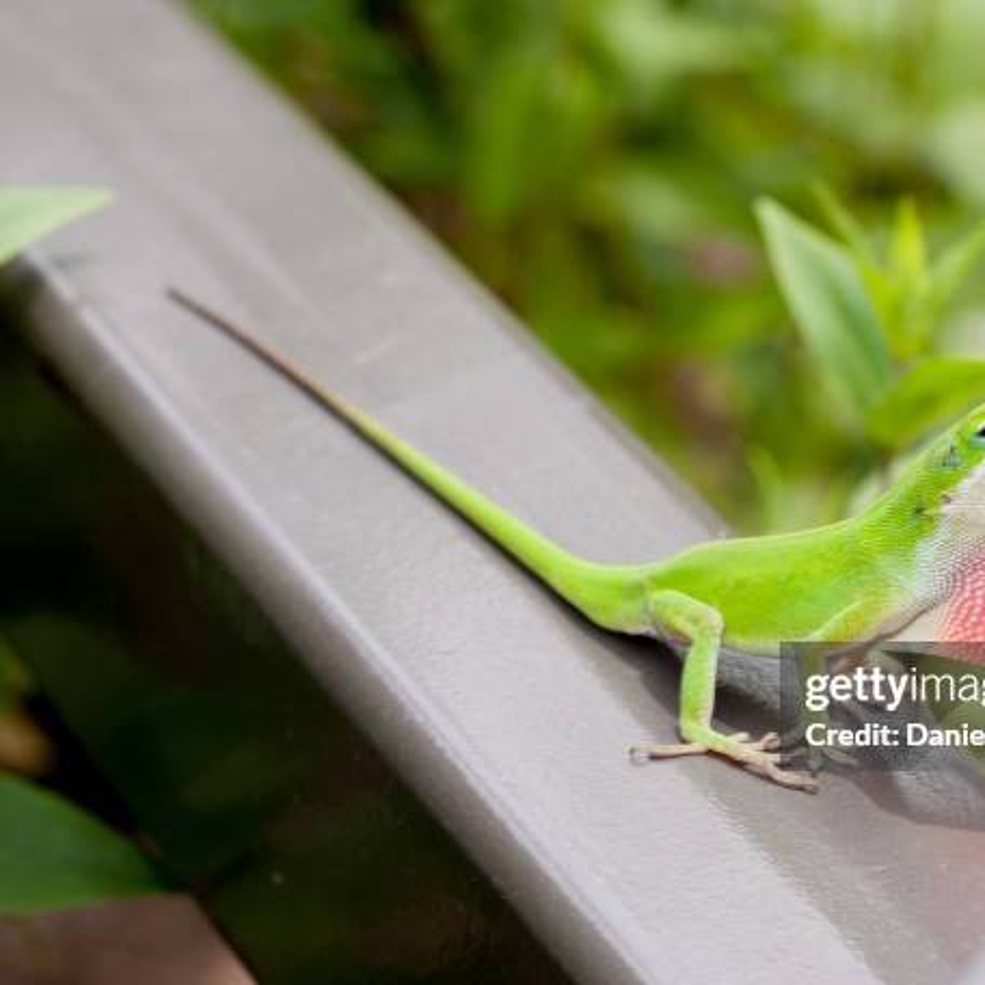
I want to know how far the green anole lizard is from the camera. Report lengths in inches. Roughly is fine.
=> around 15 inches
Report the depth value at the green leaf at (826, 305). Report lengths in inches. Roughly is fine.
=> around 16 inches
